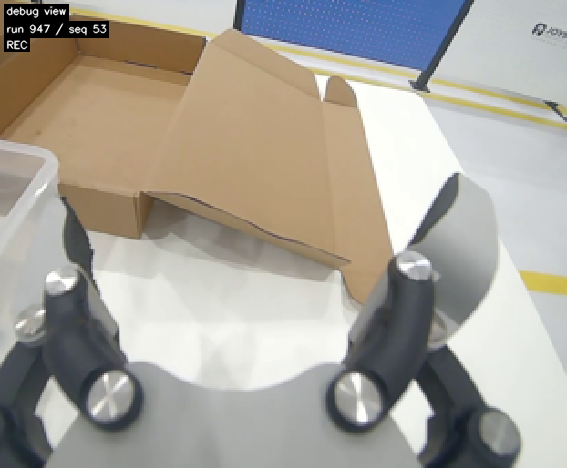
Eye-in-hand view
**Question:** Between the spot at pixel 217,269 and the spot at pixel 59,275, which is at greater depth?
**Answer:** spot at pixel 217,269

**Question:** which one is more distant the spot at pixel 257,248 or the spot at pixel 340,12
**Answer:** spot at pixel 340,12

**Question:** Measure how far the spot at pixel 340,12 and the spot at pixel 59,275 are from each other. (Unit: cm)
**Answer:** 254.6

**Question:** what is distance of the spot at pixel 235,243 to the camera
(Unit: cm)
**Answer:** 33.1

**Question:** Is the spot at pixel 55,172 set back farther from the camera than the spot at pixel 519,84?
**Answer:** Nope.

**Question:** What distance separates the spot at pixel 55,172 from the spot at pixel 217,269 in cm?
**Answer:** 16.2

